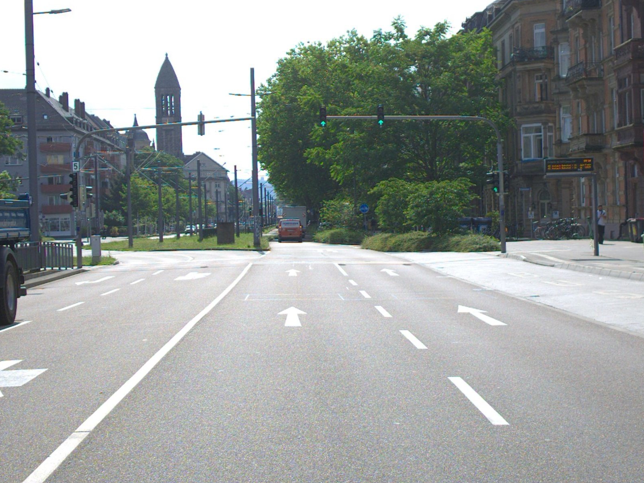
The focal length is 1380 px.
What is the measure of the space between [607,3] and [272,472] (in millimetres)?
65615

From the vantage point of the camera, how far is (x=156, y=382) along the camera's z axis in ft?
42.9

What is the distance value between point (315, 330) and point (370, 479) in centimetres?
1125

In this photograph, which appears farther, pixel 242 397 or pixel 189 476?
pixel 242 397

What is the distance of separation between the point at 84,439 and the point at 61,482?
1662 mm

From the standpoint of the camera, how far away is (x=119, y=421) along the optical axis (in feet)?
34.8

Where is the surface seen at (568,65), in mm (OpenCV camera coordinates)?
(14205, -10103, 79865)

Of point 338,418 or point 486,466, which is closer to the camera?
point 486,466

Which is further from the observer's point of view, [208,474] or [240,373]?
[240,373]

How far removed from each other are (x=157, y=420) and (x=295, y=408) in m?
1.24

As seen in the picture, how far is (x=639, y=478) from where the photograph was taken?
27.1 feet

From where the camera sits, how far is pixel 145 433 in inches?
392

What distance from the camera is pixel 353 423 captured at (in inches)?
410

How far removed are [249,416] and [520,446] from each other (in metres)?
2.30

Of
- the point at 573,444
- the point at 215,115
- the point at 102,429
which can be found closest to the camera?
the point at 573,444

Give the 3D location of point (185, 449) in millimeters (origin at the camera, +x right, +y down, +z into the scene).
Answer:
(-918, 1392, 9309)

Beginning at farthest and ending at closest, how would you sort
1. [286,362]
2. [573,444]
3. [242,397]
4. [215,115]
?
[215,115] > [286,362] > [242,397] > [573,444]

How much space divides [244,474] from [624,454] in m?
2.59

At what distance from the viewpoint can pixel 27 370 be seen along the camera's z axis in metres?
14.6

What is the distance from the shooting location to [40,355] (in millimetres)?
16510

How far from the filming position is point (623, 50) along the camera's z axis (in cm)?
6244

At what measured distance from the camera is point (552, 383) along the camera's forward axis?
12898 mm

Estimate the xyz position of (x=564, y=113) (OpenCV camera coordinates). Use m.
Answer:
(13.98, -7.35, 79.88)
